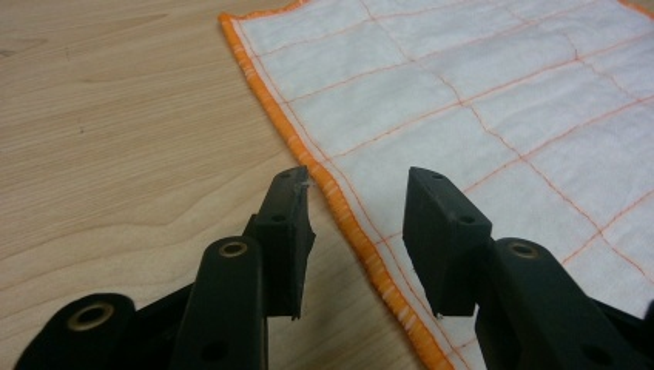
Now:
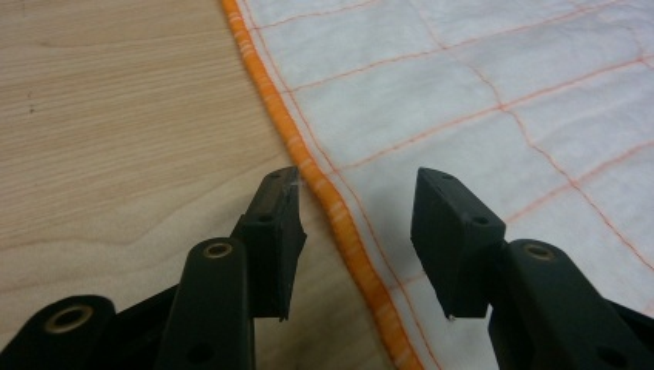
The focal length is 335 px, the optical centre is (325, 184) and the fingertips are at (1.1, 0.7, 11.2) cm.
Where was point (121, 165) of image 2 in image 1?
[155, 167]
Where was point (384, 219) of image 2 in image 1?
[369, 192]
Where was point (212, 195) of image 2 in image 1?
[229, 184]
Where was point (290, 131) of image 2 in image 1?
[289, 132]
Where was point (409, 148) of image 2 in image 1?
[386, 139]
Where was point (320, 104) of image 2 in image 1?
[312, 110]
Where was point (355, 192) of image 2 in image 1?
[344, 173]
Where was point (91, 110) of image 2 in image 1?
[128, 127]
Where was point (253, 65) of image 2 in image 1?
[256, 84]
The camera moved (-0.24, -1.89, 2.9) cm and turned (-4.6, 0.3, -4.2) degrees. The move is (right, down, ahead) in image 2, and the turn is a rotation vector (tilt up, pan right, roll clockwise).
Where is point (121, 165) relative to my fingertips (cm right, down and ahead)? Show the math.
In image 1: (155, 167)
Lens distortion: small
Corrected for the turn = (155, 167) rotated by (4.6, -0.3, 4.2) degrees = (154, 127)
Disparity in y = 127 − 165 = -38 px
Pixels from centre = 127 − 184 = -57 px
Depth = (focal length × move down − pixels from centre × move ahead) / disparity = (335 × (-1.89) − (-57) × 2.9) / (-38) = (-633.15 − (-165.3)) / (-38) = -467.85 / (-38) = 12.3 cm
Right of the camera = (x − centre x) × depth / focal length = (121 − 325) × 12.3 / 335 = -7.5 cm
Down from the camera = (y − centre y) × depth / focal length = (165 − 184) × 12.3 / 335 = -0.7 cm
From the fingertips = (right, down, depth) − fingertips = (-7.5, -0.7, 12.3) − (1.1, 0.7, 11.2) = (-8.6, -1.4, 1.1) cm
Is that point where the fingertips would close? no
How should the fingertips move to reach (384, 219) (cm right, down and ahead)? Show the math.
In image 1: (369, 192)
Lens distortion: small
Corrected for the turn = (369, 192) rotated by (4.6, -0.3, 4.2) degrees = (368, 168)
Disparity in y = 168 − 219 = -51 px
Pixels from centre = 168 − 184 = -16 px
Depth = (focal length × move down − pixels from centre × move ahead) / disparity = (335 × (-1.89) − (-16) × 2.9) / (-51) = (-633.15 − (-46.4)) / (-51) = -586.75 / (-51) = 11.5 cm
Right of the camera = (x − centre x) × depth / focal length = (384 − 325) × 11.5 / 335 = 2.0 cm
Down from the camera = (y − centre y) × depth / focal length = (219 − 184) × 11.5 / 335 = 1.2 cm
From the fingertips = (right, down, depth) − fingertips = (2.0, 1.2, 11.5) − (1.1, 0.7, 11.2) = (0.9, 0.5, 0.3) cm
Is that point where the fingertips would close? yes
